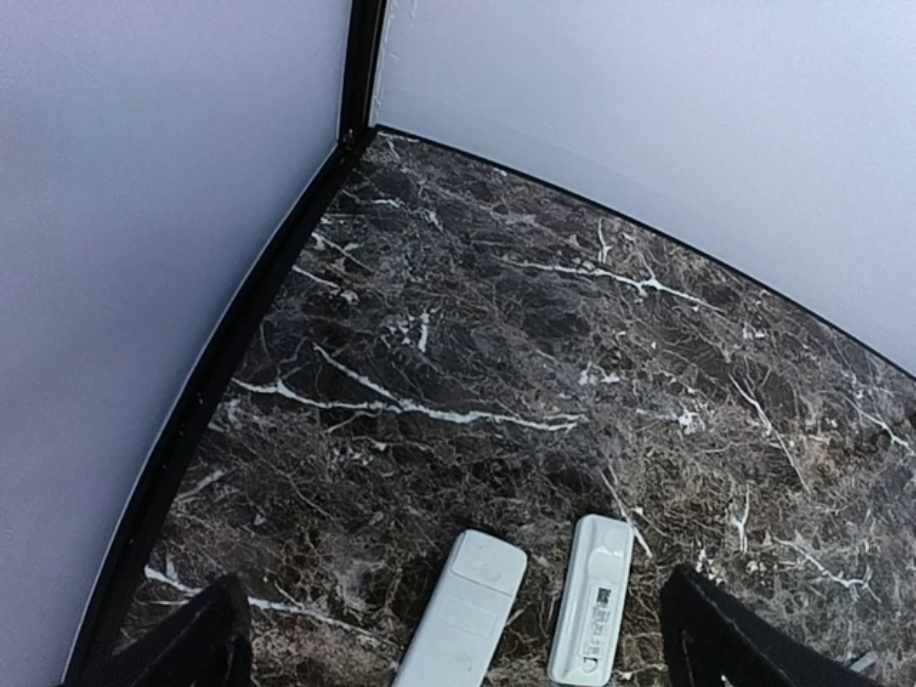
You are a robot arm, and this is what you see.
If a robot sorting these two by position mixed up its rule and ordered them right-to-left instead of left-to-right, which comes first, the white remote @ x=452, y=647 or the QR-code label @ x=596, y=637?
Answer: the QR-code label
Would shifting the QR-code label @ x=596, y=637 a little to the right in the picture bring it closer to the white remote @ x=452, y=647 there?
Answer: no
